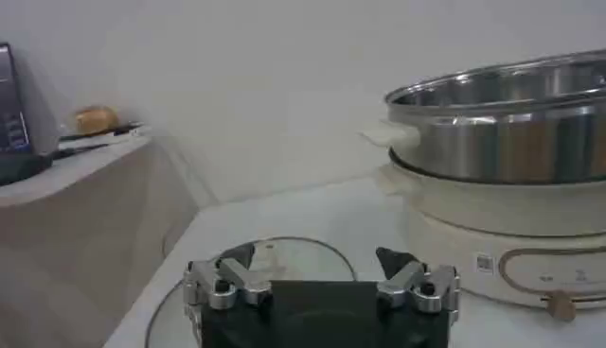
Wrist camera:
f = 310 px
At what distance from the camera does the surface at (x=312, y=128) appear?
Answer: 28.7 in
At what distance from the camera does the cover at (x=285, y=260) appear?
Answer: 19.6 in
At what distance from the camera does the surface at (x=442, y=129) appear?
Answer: 11.9 in
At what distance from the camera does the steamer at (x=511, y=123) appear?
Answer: 10.4 in
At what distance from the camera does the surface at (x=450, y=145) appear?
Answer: 11.9 in
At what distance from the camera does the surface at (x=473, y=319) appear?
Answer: 13.1 in
